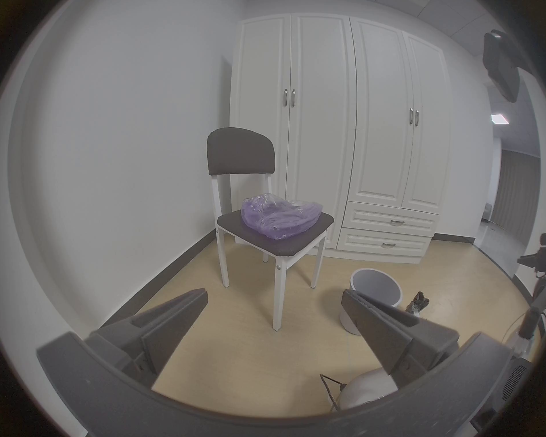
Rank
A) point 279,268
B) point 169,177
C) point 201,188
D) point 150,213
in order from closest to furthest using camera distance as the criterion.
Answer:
point 279,268, point 150,213, point 169,177, point 201,188

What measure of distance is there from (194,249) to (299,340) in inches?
35.14

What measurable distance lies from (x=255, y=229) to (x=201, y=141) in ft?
2.96

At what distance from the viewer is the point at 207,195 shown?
1.12m

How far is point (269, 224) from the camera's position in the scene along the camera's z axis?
1.304 feet

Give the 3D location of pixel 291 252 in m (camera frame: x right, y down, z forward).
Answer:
(0.051, 0.092, 0.391)

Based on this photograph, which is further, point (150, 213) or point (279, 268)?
point (150, 213)

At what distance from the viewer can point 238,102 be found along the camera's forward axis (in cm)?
80.4

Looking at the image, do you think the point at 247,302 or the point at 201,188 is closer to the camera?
the point at 247,302

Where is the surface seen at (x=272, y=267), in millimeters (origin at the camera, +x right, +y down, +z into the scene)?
(-4, 326, 964)

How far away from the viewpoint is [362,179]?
0.82 meters

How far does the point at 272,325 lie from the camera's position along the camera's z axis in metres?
0.58

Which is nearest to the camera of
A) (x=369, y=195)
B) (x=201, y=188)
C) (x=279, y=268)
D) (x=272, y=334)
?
(x=279, y=268)

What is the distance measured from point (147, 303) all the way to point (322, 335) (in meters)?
0.89

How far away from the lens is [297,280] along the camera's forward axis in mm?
848

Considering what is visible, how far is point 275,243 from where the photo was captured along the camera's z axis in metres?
0.41

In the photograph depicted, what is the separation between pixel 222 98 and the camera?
104.6cm

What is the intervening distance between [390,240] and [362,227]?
262 mm

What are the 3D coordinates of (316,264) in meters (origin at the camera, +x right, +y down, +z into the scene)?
(0.226, 0.237, 0.735)

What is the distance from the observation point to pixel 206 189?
1100 millimetres

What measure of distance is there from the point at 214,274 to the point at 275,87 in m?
1.22

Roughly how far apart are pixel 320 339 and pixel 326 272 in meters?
0.46

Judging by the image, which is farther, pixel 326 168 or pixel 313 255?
pixel 313 255
